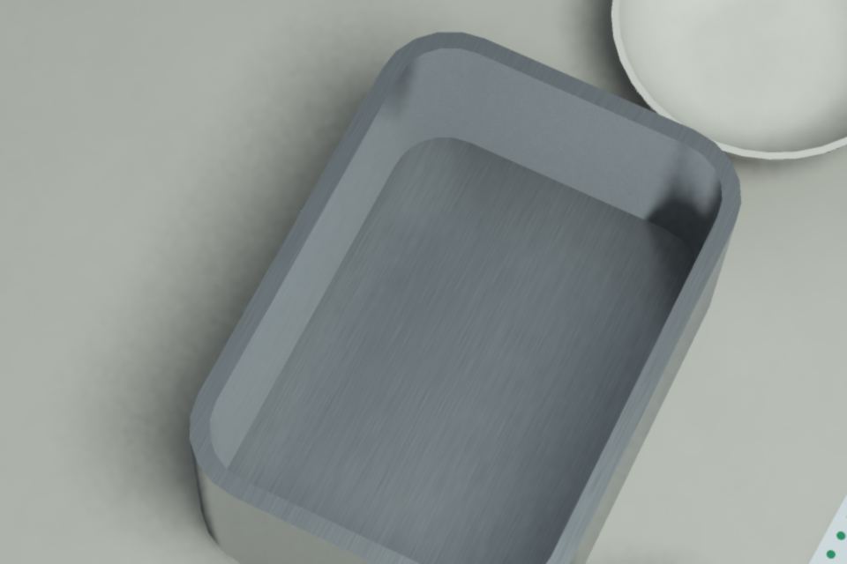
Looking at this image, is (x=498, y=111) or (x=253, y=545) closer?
(x=253, y=545)

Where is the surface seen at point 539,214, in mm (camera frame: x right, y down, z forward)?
(47, -28, 1066)

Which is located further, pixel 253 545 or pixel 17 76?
pixel 17 76

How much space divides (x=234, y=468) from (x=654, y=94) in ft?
0.762

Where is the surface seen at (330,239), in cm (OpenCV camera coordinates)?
(-3.6, -1.7, 101.5)

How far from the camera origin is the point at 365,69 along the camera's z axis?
1.095m

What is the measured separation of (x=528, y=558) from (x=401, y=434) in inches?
2.79

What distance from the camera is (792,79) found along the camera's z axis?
3.587ft

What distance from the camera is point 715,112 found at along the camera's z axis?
42.75 inches

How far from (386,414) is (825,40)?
251mm

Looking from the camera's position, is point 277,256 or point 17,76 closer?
point 277,256

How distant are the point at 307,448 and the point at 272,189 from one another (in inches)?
4.55

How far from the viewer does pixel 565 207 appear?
106.7 cm

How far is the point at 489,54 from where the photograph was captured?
3.312 feet

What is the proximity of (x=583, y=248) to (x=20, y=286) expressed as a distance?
0.748ft

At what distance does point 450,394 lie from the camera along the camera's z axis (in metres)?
1.032

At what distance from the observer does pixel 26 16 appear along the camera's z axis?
1.101m

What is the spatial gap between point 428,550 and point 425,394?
6.5 centimetres

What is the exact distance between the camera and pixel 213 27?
1.101 meters

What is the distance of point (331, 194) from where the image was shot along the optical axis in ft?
3.226

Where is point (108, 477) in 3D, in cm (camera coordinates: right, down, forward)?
(-12.3, 7.6, 101.8)
